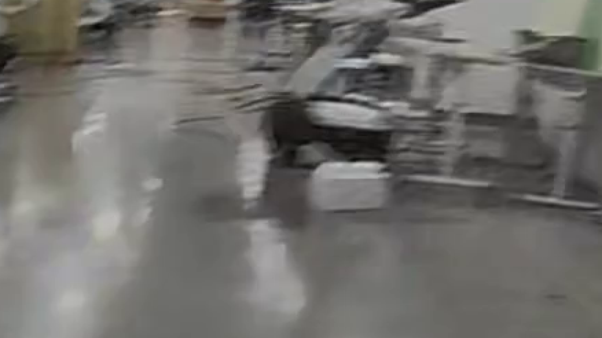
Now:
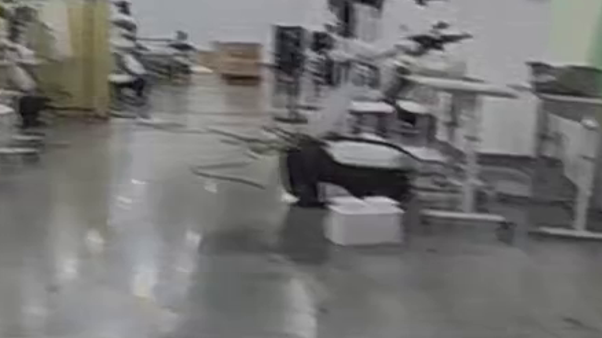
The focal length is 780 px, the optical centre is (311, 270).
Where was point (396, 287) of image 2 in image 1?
[381, 257]
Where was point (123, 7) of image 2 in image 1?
out of view
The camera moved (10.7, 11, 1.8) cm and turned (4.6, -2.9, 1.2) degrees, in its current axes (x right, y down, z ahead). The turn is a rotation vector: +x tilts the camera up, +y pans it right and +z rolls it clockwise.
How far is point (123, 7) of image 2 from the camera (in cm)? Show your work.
Same point in image 1: out of view, so can't triangulate
Depth ≈ 662.3 cm
